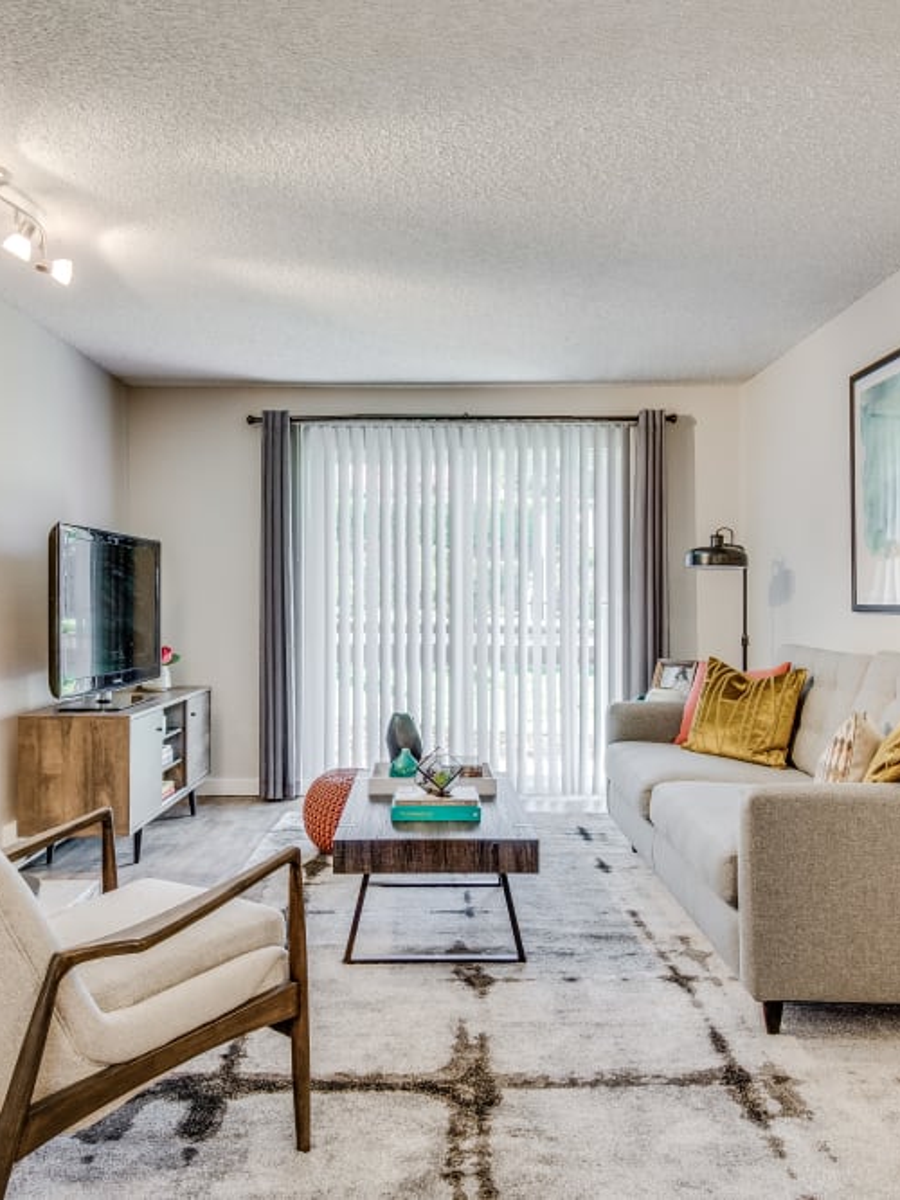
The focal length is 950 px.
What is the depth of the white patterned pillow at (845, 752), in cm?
287.9
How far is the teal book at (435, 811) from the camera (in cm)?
301.6
